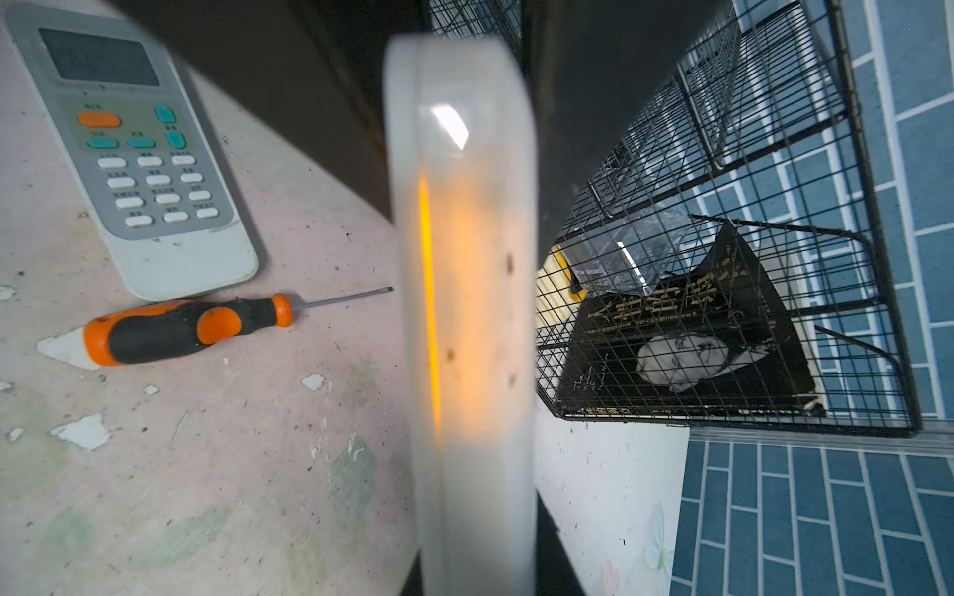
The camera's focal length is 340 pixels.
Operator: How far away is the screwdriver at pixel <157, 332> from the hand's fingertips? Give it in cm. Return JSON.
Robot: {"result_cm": 16.4}
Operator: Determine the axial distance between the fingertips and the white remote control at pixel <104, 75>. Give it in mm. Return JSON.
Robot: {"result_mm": 133}
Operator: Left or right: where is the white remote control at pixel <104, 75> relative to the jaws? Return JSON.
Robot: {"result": "left"}
